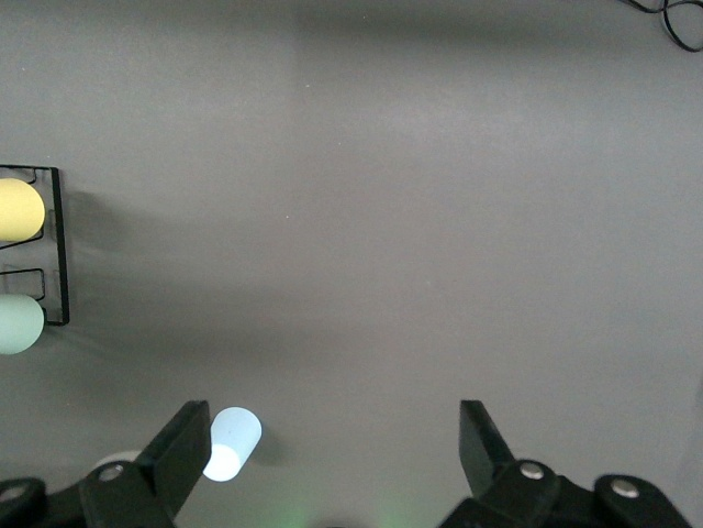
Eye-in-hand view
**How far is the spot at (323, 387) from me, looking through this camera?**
approx. 63.8 centimeters

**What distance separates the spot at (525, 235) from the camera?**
approx. 58.1 centimeters

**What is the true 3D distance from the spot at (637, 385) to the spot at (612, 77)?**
approx. 43.7 centimeters

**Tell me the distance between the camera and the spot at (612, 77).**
approx. 53.6 centimeters

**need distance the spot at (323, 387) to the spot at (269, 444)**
approx. 13.1 centimeters

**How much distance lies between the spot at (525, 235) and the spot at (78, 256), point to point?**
approx. 63.0 centimeters

